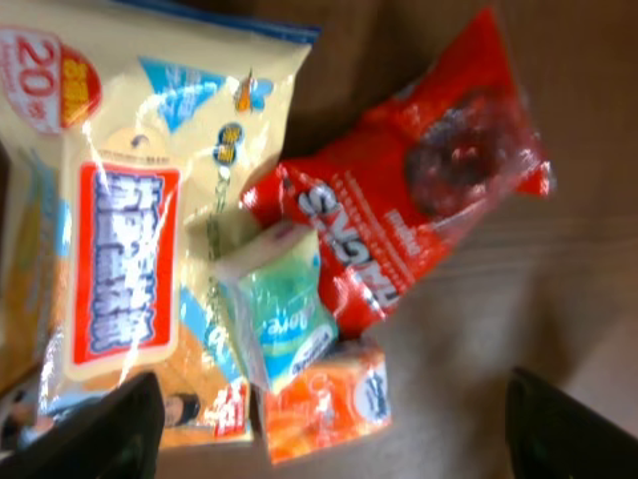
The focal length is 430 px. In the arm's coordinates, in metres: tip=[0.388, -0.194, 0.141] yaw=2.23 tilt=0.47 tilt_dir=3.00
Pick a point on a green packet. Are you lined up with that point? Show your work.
Green packet: at (283, 327)
Going straight down, the gripper lands at: (251, 285)
Gap right in the picture ≈ 0.015 m
Gap up in the picture ≈ -0.022 m
Picture right, in the arm's axes = (cos(yaw), sin(yaw)) = (cos(2.23), sin(2.23)) = (-0.612, 0.790)
Picture up, in the arm's axes = (-sin(yaw), cos(yaw)) = (-0.790, -0.612)
Move = gap right × picture right + gap up × picture up = 0.015 × (-0.612, 0.790) + (-0.022) × (-0.790, -0.612) = (0.008, 0.025) m
Goal = tip + move = (0.388, -0.194) + (0.008, 0.025) = (0.396, -0.169) m
Length of the move = √(0.008² + 0.025²) = 0.026 m
Lined up (within 0.02 m)? 0.026 ≥ 0.02, so no
